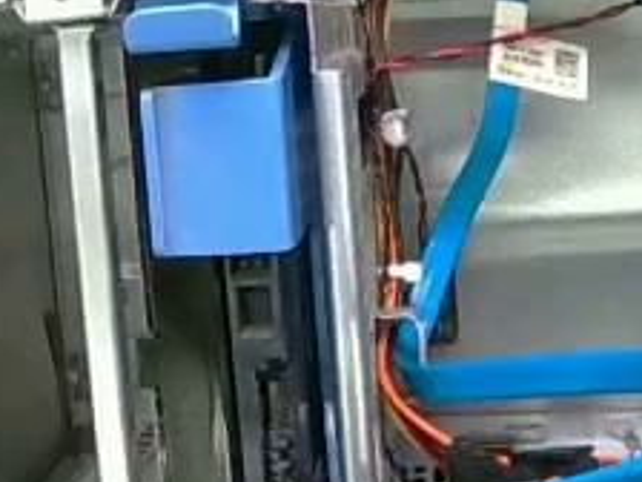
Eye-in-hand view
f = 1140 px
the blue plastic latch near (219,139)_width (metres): 0.023
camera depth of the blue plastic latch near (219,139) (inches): 6.7
